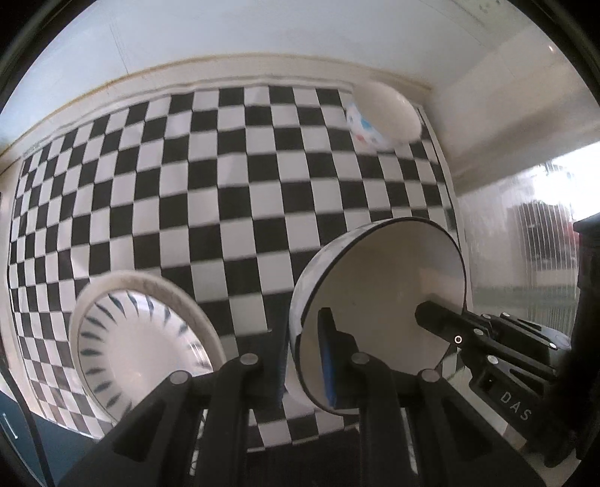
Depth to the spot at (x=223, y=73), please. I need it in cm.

I'd say 28.3 centimeters.

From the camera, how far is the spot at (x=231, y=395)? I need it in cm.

Estimated at 5.7 centimeters.

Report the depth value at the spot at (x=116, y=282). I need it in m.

That's 0.200 meters.

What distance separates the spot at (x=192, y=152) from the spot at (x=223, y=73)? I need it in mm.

Best guess: 164 millimeters.

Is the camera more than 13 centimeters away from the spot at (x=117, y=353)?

yes

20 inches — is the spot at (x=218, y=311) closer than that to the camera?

yes

